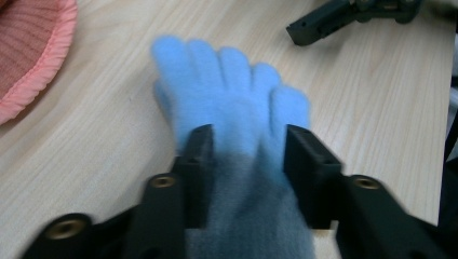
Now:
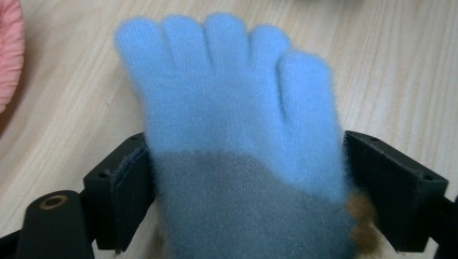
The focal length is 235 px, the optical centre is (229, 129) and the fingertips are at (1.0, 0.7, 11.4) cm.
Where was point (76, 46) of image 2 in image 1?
[109, 48]
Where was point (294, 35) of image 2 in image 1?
[284, 74]
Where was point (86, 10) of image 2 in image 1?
[122, 20]
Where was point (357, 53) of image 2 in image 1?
[327, 96]
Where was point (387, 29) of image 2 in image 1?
[349, 84]
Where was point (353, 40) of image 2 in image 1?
[325, 86]
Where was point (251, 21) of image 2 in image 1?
[253, 58]
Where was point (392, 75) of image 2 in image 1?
[349, 117]
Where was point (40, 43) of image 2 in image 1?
[78, 39]
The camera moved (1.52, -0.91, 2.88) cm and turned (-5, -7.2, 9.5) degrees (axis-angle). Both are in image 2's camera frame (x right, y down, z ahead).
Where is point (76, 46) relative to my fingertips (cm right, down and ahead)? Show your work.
Match in image 1: (109, 48)
Lens distortion: small
Without the rotation = (109, 48) rotated by (5, 7.2, -9.5) degrees = (128, 48)
Shift in x = 128 - 76 = 52 px
Pixels from centre = 128 - 229 = -101 px
Depth = (focal length * move right - pixels from centre * move ahead) / shift = (235 * 1.52 - (-101) * 2.88) / 52 = (357.2 - (-290.88)) / 52 = 648.08 / 52 = 12.5 cm
Right of the camera = (x - centre x) * depth / focal length = (76 - 229) * 12.5 / 235 = -8.1 cm
Down from the camera = (y - centre y) * depth / focal length = (46 - 129) * 12.5 / 235 = -4.4 cm
From the fingertips = (right, down, depth) - fingertips = (-8.1, -4.4, 12.5) - (1.0, 0.7, 11.4) = (-9.1, -5.1, 1.1) cm
Would the fingertips close on that exact spot? no
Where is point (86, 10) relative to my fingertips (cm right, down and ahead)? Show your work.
Match in image 1: (122, 20)
Lens distortion: small
Without the rotation = (122, 20) rotated by (5, 7.2, -9.5) degrees = (135, 18)
Shift in x = 135 - 86 = 49 px
Pixels from centre = 135 - 229 = -94 px
Depth = (focal length * move right - pixels from centre * move ahead) / shift = (235 * 1.52 - (-94) * 2.88) / 49 = (357.2 - (-270.72)) / 49 = 627.92 / 49 = 12.8 cm
Right of the camera = (x - centre x) * depth / focal length = (86 - 229) * 12.8 / 235 = -7.8 cm
Down from the camera = (y - centre y) * depth / focal length = (10 - 129) * 12.8 / 235 = -6.5 cm
From the fingertips = (right, down, depth) - fingertips = (-7.8, -6.5, 12.8) - (1.0, 0.7, 11.4) = (-8.8, -7.2, 1.4) cm
Would the fingertips close on that exact spot? no
